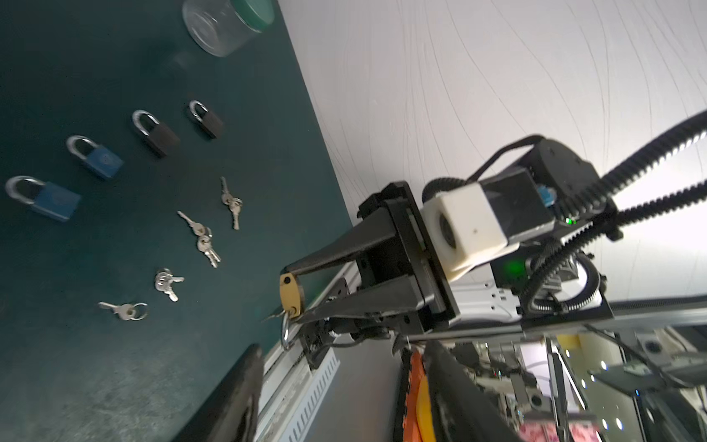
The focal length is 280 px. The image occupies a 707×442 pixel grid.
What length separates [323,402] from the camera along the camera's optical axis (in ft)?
1.635

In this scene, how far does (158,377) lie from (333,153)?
0.638 m

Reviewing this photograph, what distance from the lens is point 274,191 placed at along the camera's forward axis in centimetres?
50.7

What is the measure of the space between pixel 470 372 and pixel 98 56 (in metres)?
1.344

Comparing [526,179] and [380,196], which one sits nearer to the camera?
[526,179]

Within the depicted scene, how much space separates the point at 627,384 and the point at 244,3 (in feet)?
2.960

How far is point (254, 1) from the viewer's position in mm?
375

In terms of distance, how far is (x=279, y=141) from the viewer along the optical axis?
0.555 m

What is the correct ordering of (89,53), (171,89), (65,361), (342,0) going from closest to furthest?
(65,361)
(89,53)
(171,89)
(342,0)

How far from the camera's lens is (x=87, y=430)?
22.7 cm

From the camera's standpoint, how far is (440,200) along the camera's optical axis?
13.4 cm

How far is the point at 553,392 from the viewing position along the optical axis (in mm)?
648

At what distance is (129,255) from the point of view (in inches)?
10.78

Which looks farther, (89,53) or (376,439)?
(376,439)

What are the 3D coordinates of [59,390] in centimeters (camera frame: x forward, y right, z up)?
(21.6, -22.3, -12.0)

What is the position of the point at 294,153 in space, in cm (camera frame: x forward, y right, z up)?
(59.4, -12.6, 13.6)

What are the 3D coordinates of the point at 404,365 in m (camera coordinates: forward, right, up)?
(0.863, 0.149, -0.389)

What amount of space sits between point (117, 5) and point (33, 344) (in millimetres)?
342

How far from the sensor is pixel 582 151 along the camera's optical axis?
62.7 cm

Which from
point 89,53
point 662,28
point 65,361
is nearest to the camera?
point 65,361

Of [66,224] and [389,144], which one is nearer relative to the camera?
[66,224]

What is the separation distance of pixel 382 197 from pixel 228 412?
0.168m

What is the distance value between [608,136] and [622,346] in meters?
0.439
